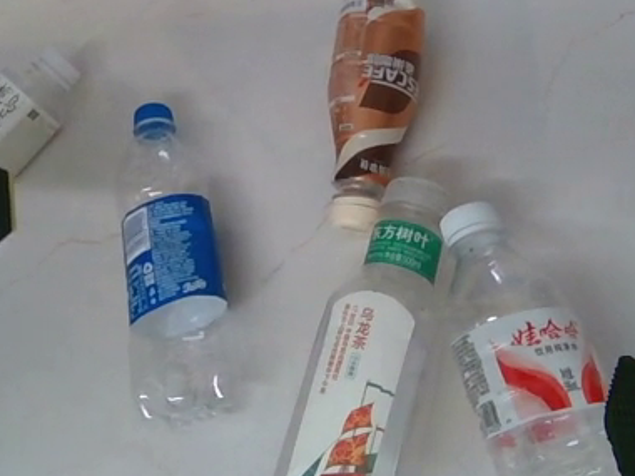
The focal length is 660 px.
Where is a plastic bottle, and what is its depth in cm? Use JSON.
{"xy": [523, 353], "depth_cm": 29.4}
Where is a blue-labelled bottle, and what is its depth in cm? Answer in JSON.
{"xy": [177, 349], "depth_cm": 38.3}
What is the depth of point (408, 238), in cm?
36.0
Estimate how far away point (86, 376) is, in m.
0.447
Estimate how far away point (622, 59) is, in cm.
41.4
